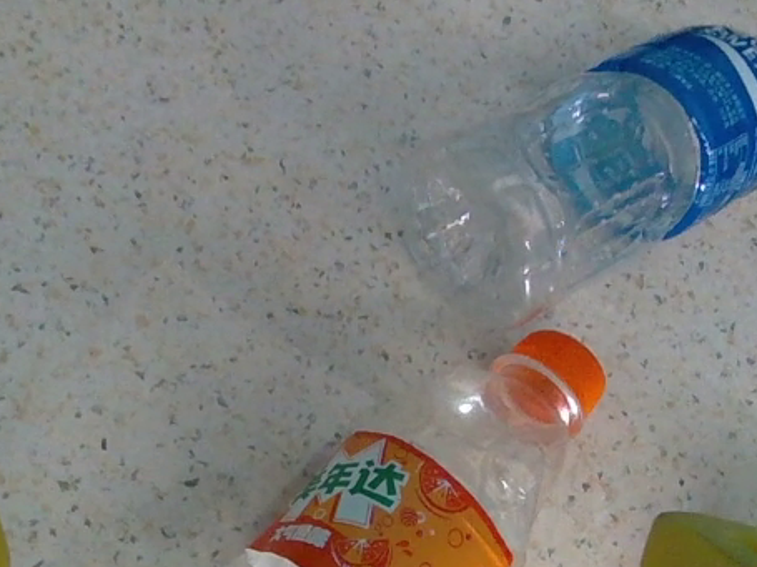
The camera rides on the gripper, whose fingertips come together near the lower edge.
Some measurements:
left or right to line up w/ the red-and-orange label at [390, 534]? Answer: Right.
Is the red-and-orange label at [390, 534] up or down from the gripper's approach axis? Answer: Down.
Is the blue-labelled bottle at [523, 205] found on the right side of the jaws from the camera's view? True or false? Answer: True.
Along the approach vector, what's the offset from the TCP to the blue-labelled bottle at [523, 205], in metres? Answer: Around 0.097 metres.
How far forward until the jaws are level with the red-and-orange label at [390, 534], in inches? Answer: Around 1.5 inches.
